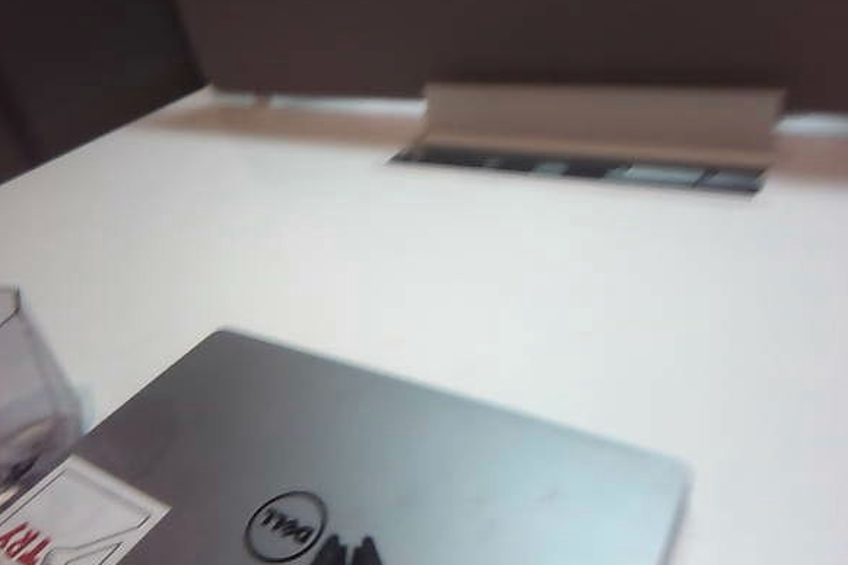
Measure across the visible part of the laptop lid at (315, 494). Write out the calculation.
True size ≈ 35.5 cm
Endpoints: (13, 494), (688, 494)
Apparent size = 688 - 13 = 675 px
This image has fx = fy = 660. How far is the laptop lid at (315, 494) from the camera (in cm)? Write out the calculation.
Distance = focal length · true size / apparent size = 660 · 35.5 / 675 = 34.7 cm
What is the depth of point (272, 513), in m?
0.331
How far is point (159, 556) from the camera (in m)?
0.322
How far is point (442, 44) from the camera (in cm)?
75.6
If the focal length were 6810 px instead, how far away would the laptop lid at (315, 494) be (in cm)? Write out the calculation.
Distance = focal length · true size / apparent size = 6810 · 35.5 / 675 = 358.2 cm
